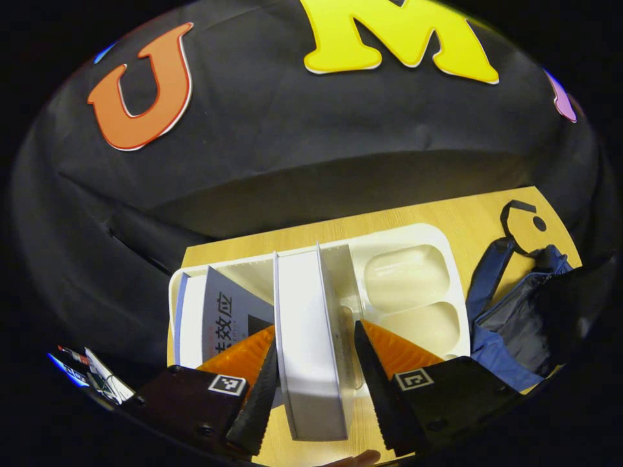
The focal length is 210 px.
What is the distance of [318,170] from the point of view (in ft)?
1.099

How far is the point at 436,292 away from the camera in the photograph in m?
0.163

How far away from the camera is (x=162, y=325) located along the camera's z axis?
1.781 feet

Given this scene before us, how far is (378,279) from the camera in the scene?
7.44 inches

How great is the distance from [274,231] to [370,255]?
12.05 inches

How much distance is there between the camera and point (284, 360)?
97 mm

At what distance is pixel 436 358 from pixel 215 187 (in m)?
0.412

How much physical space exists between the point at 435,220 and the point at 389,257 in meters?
0.278

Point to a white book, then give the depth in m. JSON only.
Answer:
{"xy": [308, 337], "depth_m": 0.104}

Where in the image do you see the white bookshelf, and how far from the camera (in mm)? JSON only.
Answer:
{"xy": [425, 235], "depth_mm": 182}

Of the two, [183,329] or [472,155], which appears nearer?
[183,329]

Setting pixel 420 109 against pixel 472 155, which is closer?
pixel 420 109

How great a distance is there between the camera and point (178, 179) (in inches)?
13.13

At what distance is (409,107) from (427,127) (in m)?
0.051

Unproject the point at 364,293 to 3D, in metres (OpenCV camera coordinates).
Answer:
(0.051, 0.066, 0.185)

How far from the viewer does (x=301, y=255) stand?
144 mm

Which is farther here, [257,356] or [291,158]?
[291,158]

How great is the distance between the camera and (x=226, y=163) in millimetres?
319

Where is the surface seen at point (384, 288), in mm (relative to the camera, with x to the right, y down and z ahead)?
(70, 60, 182)
